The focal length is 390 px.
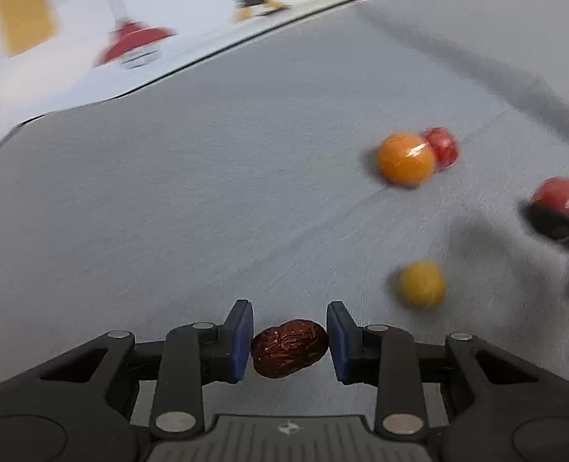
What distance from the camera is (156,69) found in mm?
310

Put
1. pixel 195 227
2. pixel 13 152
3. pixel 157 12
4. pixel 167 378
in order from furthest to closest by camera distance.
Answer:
pixel 157 12, pixel 13 152, pixel 195 227, pixel 167 378

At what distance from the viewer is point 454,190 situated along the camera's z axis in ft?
0.806

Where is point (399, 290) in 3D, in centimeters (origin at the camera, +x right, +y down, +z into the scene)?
(6.5, 3.4, 21.0)

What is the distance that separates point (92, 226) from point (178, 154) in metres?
0.078

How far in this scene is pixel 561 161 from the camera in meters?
0.259

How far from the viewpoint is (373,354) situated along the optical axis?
0.322 feet

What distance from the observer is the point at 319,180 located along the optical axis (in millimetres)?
248

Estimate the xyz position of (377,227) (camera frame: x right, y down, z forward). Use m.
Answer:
(0.056, -0.002, 0.231)

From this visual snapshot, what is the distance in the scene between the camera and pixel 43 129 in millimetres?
268

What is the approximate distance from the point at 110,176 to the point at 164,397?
0.708 feet

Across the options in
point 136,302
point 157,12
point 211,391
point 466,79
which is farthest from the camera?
point 157,12

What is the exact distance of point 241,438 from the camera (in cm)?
5.8

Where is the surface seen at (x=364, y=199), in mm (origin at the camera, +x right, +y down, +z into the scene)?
(51, -20, 242)

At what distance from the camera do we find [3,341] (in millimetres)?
185

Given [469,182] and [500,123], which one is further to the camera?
[500,123]

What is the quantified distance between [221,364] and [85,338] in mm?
137

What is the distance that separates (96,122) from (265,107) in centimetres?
13.6

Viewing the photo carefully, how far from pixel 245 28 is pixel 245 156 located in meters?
0.166

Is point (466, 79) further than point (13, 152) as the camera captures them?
Yes

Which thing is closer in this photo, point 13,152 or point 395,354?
point 395,354

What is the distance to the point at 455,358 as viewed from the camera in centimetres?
8.2

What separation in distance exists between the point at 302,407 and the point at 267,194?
12.9 centimetres
